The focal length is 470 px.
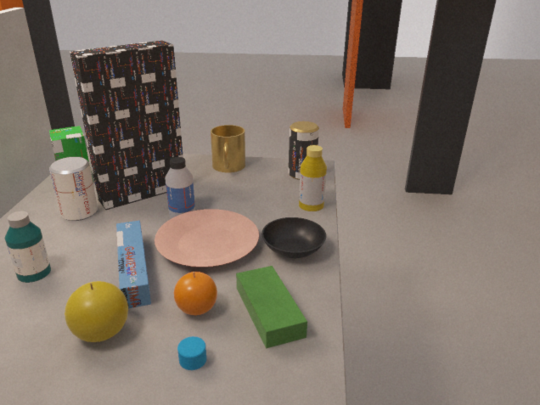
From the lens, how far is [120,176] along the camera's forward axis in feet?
3.14

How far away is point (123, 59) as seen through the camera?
2.833 feet

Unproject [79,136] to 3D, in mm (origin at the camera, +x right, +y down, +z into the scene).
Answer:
(-415, -144, 1016)

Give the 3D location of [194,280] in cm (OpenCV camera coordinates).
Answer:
(-11.0, 11.3, 68.2)

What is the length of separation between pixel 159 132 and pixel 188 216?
191mm

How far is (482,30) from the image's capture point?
2052 millimetres

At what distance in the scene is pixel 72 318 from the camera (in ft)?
2.02

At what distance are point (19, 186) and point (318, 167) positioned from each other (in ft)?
2.37

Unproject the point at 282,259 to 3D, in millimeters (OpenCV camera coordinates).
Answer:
(21, 99, 830)

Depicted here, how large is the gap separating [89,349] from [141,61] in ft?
1.73

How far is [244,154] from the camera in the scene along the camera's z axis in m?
1.14

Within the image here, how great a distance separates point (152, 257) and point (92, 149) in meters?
0.26

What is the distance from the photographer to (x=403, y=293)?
176.8 cm

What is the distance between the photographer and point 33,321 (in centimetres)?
68.6

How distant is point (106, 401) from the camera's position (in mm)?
571

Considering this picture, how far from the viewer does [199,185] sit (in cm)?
107.1

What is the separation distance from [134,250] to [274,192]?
0.37 metres

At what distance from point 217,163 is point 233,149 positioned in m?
0.06
